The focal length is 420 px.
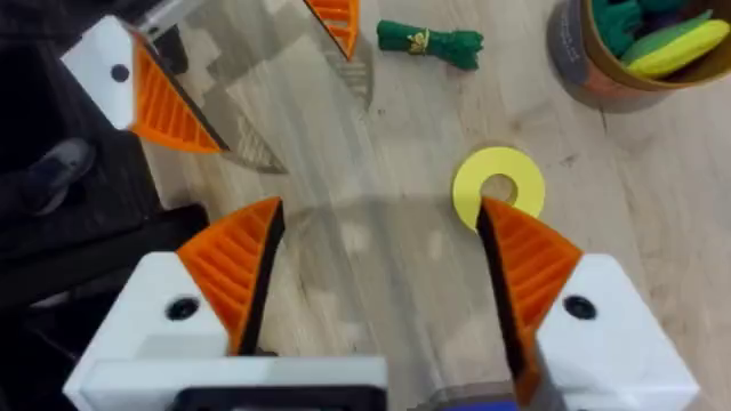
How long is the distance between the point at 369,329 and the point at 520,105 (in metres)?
0.272

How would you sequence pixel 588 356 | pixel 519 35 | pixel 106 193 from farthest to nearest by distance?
pixel 106 193 → pixel 519 35 → pixel 588 356

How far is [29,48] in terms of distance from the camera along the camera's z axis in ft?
4.021

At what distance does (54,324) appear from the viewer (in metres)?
1.298

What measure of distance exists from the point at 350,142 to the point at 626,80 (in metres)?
0.242

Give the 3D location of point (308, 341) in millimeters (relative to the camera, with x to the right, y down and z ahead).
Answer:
(-63, 147, 430)

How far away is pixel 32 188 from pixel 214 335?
1250 mm

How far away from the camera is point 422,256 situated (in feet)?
1.388

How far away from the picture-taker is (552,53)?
15.91 inches

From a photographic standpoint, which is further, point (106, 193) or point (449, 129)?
point (106, 193)

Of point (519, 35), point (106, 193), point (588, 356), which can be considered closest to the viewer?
point (588, 356)

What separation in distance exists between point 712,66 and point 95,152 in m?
1.366

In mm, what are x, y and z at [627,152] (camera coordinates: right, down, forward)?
(256, -47, 415)

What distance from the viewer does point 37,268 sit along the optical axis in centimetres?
23.9

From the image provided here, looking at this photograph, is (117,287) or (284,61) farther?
(117,287)

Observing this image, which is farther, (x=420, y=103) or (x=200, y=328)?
(x=420, y=103)

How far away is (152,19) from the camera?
266 mm

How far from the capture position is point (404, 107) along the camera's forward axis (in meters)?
0.415

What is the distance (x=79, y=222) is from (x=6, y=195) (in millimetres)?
256

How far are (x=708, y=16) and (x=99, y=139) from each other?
1.400m

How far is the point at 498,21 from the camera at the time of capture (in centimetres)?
41.0

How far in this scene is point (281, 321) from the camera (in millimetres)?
429

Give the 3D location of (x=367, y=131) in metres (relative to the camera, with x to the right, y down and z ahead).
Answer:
(-0.003, -0.068, 0.417)
